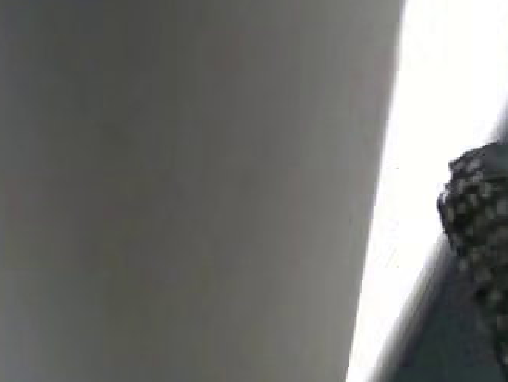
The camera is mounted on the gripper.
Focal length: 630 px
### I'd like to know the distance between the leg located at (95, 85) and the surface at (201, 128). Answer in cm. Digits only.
0.9

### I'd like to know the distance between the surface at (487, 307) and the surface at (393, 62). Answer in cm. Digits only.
3.5

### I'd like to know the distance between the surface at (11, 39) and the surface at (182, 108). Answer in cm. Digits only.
1.4

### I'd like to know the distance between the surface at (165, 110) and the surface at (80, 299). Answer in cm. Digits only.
1.9

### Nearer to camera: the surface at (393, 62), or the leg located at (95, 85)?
leg located at (95, 85)

